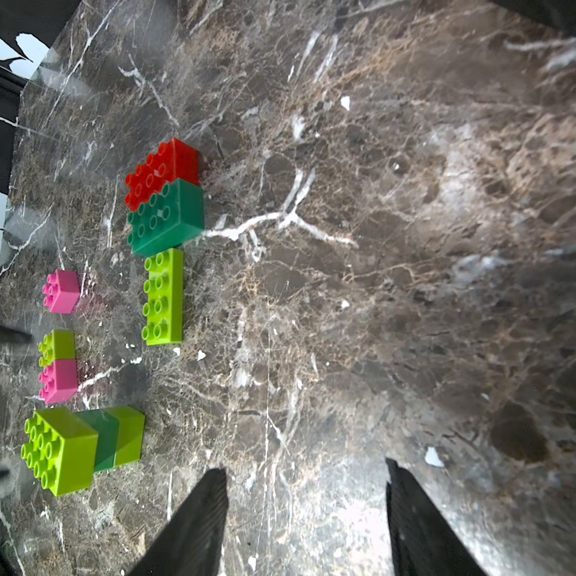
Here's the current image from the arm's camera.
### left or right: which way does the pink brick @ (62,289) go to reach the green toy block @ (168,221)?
right

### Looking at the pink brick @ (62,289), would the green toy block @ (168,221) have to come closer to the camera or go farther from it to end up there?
farther

